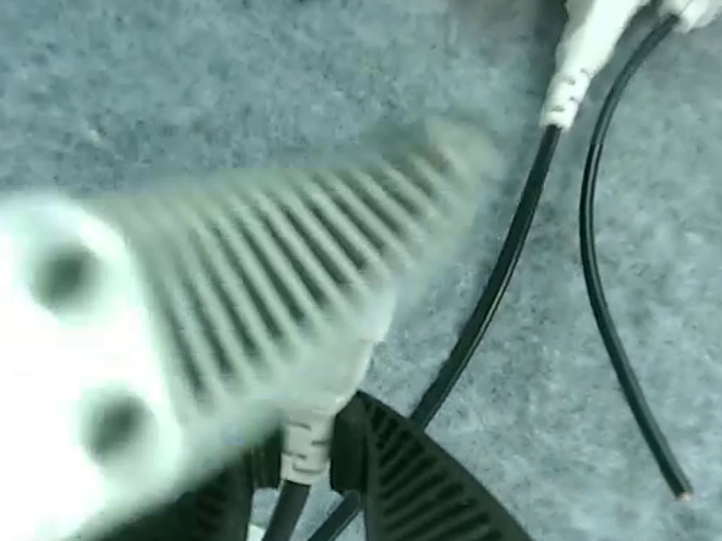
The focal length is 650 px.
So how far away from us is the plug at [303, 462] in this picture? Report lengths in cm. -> Around 11.7 centimetres.
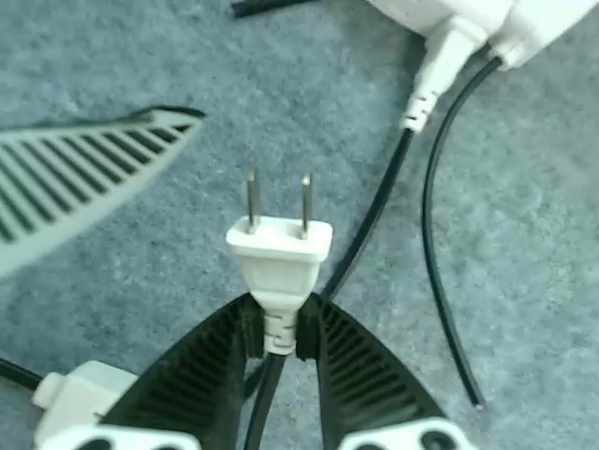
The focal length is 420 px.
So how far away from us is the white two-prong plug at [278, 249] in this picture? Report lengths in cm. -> Around 9.6 centimetres.
